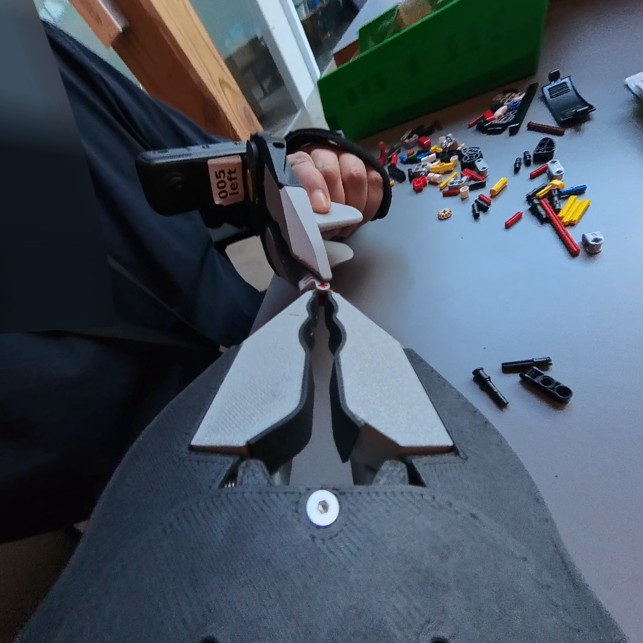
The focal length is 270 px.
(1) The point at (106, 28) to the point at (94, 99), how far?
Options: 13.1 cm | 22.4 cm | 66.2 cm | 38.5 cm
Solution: 66.2 cm
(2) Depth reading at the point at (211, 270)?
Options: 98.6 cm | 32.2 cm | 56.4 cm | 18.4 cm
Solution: 32.2 cm
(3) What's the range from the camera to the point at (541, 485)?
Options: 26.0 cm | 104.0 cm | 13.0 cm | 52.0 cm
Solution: 13.0 cm
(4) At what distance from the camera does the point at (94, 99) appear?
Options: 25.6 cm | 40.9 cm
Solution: 25.6 cm
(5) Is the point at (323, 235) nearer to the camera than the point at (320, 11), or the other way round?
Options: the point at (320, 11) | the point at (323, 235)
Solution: the point at (323, 235)
